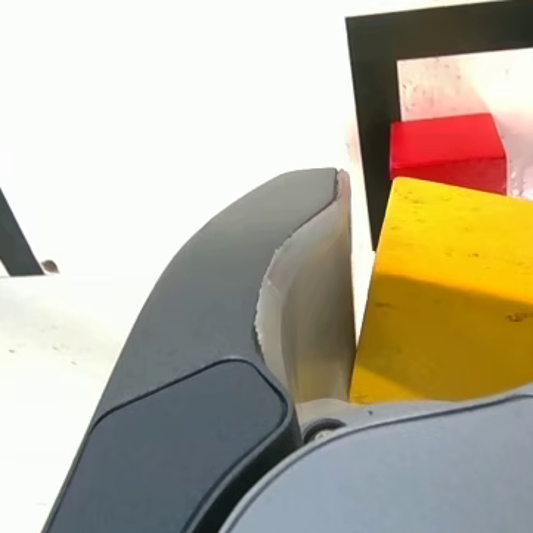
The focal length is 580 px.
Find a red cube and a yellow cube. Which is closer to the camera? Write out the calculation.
Red cube: pixel (449, 149), depth ≈ 20.5 cm
Yellow cube: pixel (462, 322), depth ≈ 10.9 cm
Comparison: 10.9 < 20.5
Answer: yellow cube
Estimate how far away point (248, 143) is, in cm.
24.5
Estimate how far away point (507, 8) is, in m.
0.208
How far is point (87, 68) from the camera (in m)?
0.233
